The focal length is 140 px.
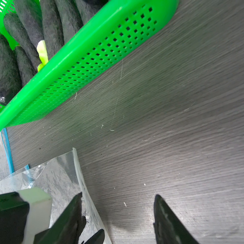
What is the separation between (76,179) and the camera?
0.236 metres

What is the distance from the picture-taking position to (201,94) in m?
0.143

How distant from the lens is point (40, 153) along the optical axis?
29.1 centimetres

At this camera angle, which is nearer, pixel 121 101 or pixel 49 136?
pixel 121 101

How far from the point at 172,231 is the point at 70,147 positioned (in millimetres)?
213

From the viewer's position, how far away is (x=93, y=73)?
0.583 feet

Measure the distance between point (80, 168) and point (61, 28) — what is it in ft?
0.680

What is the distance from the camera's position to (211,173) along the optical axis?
140 mm

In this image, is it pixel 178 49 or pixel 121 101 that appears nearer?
pixel 178 49

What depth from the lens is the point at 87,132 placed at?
0.222 metres

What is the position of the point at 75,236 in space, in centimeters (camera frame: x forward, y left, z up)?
(6.0, 2.1, -4.7)

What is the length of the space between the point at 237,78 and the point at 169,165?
0.104 metres

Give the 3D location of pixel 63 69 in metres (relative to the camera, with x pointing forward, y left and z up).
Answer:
(0.121, 0.052, 0.044)

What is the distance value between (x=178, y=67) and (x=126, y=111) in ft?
0.255

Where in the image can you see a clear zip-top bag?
(58,175)

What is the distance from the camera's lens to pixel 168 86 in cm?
15.9

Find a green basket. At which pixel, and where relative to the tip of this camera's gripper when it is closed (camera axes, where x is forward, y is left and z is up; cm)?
(89,63), offset (5.5, 3.4, 11.1)

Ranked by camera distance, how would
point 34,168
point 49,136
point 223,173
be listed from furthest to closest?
1. point 34,168
2. point 49,136
3. point 223,173

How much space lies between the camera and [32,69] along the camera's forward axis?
0.237 meters
